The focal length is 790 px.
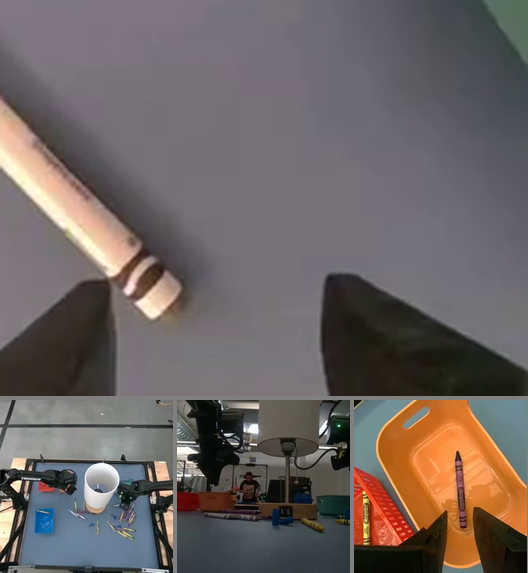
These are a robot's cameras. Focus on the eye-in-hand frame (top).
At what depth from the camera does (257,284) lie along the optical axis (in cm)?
15.4

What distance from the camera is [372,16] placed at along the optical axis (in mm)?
145

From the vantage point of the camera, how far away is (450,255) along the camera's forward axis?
0.156 m

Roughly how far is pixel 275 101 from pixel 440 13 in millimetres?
33

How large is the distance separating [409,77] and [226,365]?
64mm

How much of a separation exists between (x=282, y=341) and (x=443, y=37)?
6.3cm

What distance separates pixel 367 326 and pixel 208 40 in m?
0.069

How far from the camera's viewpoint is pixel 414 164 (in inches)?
5.99

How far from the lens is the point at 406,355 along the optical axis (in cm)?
8.5

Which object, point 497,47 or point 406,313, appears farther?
point 497,47

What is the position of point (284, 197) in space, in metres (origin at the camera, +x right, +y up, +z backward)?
(0.003, 0.000, -0.151)

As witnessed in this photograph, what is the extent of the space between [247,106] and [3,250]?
0.053 meters

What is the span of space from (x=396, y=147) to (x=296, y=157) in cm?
1.8

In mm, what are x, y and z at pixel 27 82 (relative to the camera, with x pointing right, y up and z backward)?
(-42, 21, -141)

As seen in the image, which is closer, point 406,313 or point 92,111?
point 406,313

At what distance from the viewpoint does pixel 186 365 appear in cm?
15.6

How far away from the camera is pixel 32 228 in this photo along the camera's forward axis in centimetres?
14.6

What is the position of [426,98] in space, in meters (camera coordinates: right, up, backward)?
(0.028, 0.018, -0.150)

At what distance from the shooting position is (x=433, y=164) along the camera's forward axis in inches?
6.00

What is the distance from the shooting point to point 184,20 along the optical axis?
142 mm

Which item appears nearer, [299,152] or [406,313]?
[406,313]
